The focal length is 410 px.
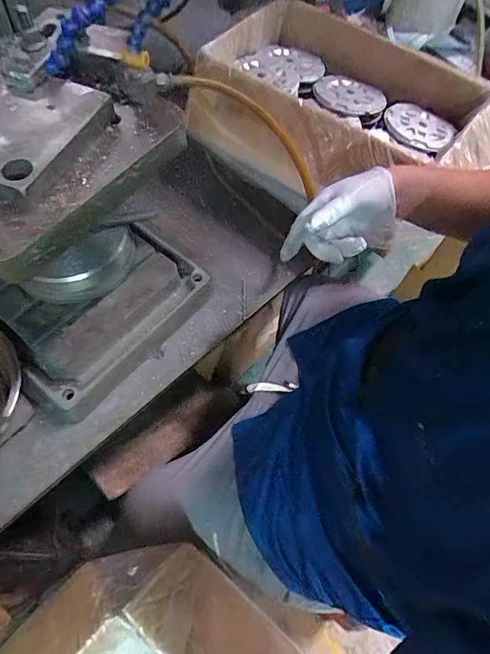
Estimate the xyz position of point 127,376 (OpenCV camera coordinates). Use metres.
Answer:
(-0.179, 0.075, 0.628)

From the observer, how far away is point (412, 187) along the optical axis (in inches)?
18.51

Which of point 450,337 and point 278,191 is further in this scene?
point 278,191

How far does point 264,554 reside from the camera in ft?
1.541

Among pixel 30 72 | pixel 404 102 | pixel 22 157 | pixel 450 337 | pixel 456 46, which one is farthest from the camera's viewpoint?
pixel 456 46

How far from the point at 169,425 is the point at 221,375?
0.182m

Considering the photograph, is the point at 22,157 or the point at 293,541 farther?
the point at 293,541

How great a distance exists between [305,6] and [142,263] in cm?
58.7

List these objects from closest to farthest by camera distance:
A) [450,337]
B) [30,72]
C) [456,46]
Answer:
[450,337]
[30,72]
[456,46]

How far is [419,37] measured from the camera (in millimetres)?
1041

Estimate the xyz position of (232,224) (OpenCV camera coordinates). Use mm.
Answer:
(-24, -195, 782)

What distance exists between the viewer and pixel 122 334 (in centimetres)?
61.6

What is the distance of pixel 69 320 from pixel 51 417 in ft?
0.467

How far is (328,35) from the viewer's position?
2.600 feet

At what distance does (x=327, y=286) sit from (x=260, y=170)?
241mm

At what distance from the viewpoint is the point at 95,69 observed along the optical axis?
461 mm

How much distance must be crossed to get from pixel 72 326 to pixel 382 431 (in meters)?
0.444

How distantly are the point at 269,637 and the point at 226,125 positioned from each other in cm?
72.9

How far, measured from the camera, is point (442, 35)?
1.051 metres

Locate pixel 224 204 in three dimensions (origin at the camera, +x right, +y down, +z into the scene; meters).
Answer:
(-0.038, -0.228, 0.766)

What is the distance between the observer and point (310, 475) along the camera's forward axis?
49.1 centimetres

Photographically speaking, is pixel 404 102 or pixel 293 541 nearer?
pixel 293 541

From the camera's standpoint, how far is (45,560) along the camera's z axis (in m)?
0.820
